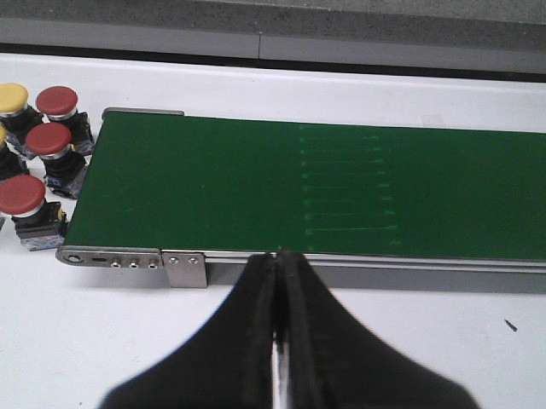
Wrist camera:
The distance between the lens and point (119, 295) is 15 in.
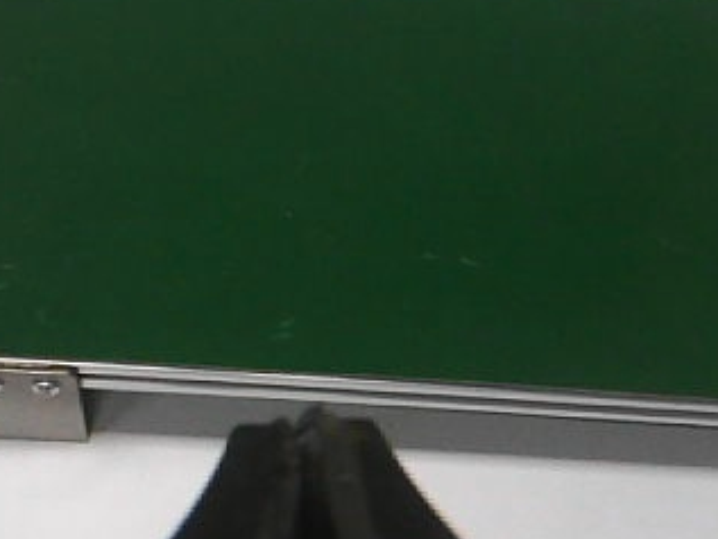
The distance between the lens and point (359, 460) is 4 in.
